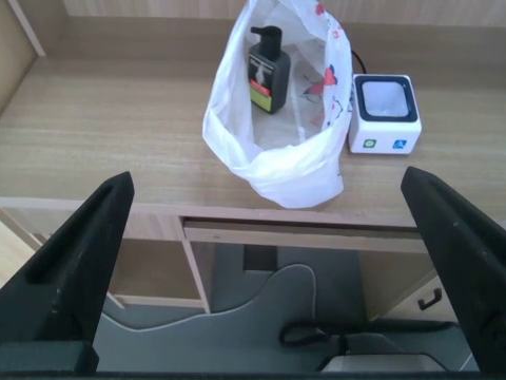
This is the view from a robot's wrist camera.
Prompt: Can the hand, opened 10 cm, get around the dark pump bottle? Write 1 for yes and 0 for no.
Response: 1

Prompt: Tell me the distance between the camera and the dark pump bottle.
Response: 52.2 cm

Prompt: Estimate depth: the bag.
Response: 45.1 cm

